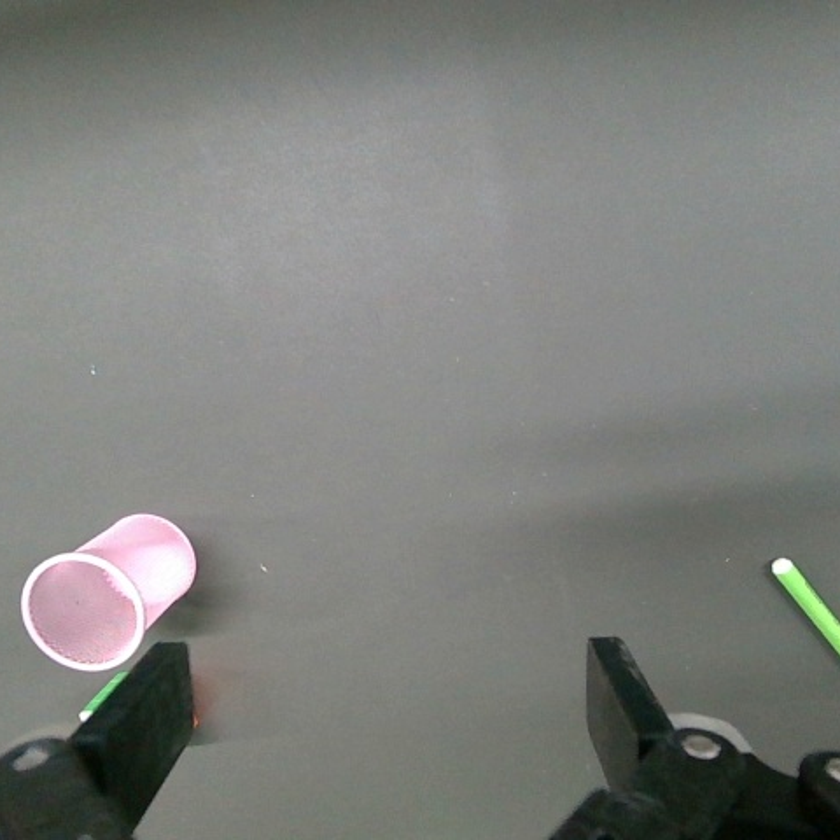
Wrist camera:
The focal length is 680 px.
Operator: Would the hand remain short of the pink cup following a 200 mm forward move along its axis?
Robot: yes
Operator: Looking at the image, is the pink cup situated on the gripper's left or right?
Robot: left
